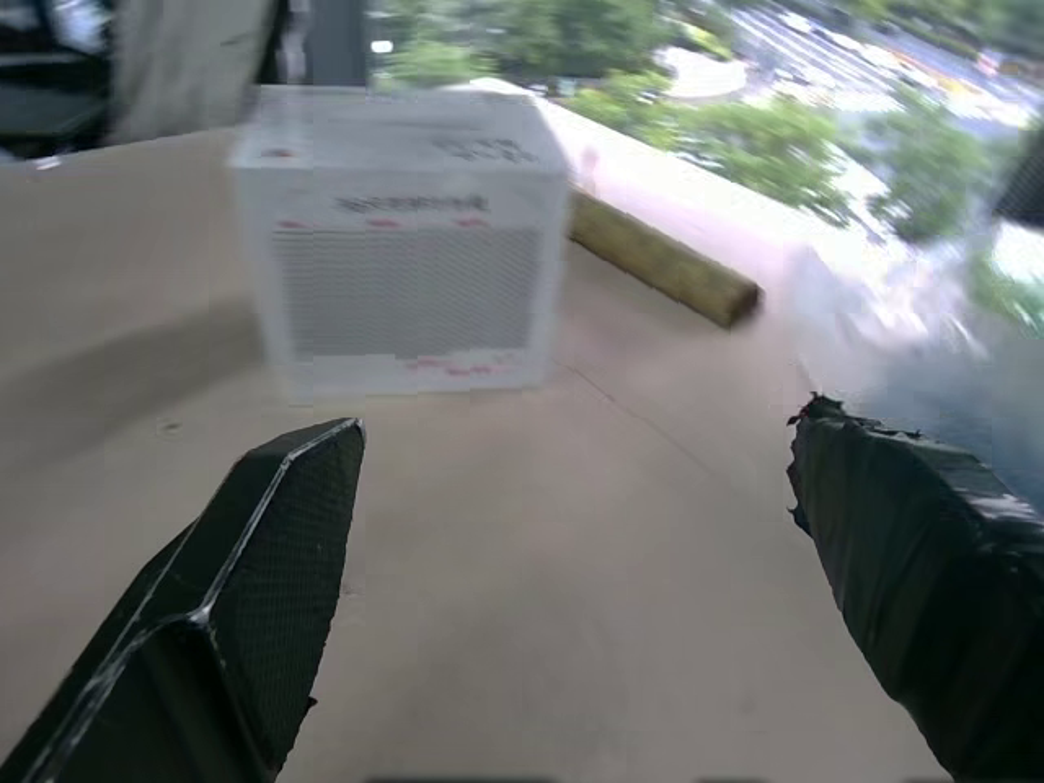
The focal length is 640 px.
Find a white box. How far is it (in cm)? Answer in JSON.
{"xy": [403, 216], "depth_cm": 35.6}
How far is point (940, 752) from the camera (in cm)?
6.9
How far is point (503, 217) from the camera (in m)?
0.371
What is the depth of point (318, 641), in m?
0.081
